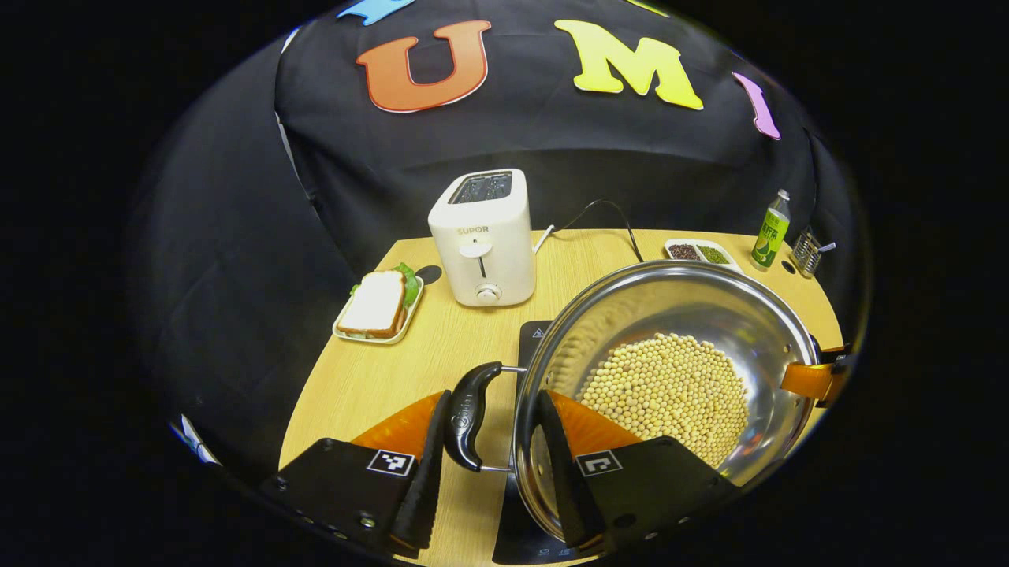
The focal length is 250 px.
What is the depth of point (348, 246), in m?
0.59
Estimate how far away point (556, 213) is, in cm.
52.5
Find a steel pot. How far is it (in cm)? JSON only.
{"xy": [670, 315], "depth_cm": 19.7}
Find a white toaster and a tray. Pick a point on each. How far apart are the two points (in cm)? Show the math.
White toaster: at (482, 236), depth ~ 26.4 cm
Tray: at (396, 337), depth ~ 28.8 cm
Difference across the image ~ 17.3 cm
Depth difference = 28.8 - 26.4 = 2.4 cm
Distance = sqrt(difference across the image**2 + depth difference**2) = sqrt(17.3**2 + 2.4**2) = 17.5 cm
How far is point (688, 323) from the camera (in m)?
0.19
